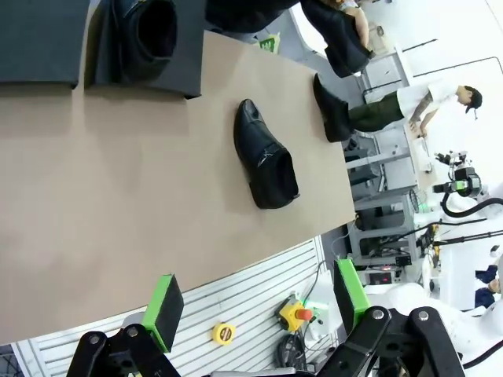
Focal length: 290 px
Could you tell me whether the glossy black shoe seen at (266, 160) would fit into a gap 5 cm wide?
No
Check the length of the glossy black shoe seen at (266, 160). (Unit: centimetres) Answer in a sentence.
I'd guess 26.9 cm.
